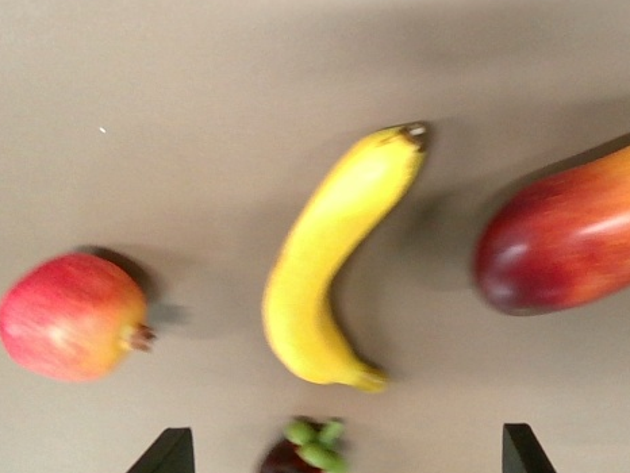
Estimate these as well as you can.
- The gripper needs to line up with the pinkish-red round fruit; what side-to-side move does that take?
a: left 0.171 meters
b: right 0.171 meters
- a
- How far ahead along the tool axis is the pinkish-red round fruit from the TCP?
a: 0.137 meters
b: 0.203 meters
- a
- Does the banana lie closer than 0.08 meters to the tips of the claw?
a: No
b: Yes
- a
